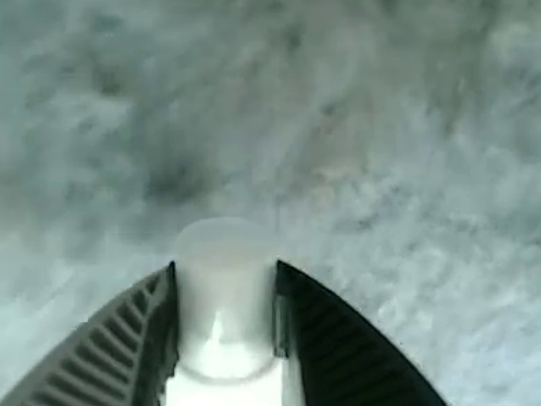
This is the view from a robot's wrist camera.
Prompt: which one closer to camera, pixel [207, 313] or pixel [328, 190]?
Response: Pixel [207, 313] is closest.

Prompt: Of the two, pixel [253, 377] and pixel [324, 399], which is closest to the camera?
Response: Pixel [324, 399], it seems.

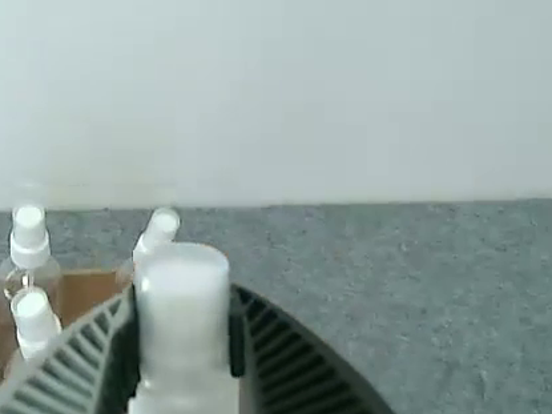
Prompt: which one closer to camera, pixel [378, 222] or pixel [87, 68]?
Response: Pixel [87, 68] is closest.

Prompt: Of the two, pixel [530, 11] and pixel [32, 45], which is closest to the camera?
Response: Pixel [32, 45], it seems.

